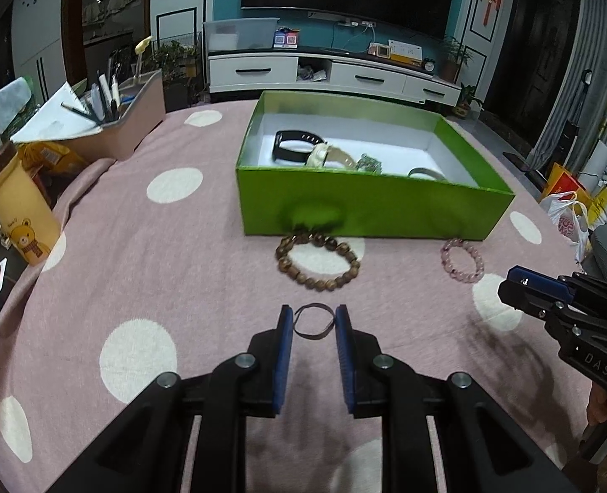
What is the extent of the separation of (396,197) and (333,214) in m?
0.056

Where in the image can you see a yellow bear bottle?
[22, 210]

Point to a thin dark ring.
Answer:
[314,322]

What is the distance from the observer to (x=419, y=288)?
0.210 m

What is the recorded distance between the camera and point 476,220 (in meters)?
0.227

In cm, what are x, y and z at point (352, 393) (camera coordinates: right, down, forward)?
(1.5, 4.5, 6.9)

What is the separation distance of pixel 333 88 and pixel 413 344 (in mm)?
1881

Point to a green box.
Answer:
(371, 205)

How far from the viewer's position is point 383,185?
0.193 meters

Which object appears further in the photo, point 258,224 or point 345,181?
point 258,224

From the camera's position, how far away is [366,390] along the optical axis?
6.9 centimetres

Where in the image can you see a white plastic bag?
(567, 219)

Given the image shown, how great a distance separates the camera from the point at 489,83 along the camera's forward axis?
5.909 ft

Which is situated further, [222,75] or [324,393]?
[222,75]

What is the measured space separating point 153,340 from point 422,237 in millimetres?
265

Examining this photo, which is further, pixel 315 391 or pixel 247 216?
pixel 247 216

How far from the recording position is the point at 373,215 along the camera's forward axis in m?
0.220

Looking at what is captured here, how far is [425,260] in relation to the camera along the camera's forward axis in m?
0.232

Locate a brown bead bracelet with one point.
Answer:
(318,259)

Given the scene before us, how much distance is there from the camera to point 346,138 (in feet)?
1.206

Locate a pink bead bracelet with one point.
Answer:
[461,259]

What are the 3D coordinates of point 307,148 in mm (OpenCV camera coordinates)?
(5, -137, 344)

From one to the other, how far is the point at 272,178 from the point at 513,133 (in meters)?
2.857
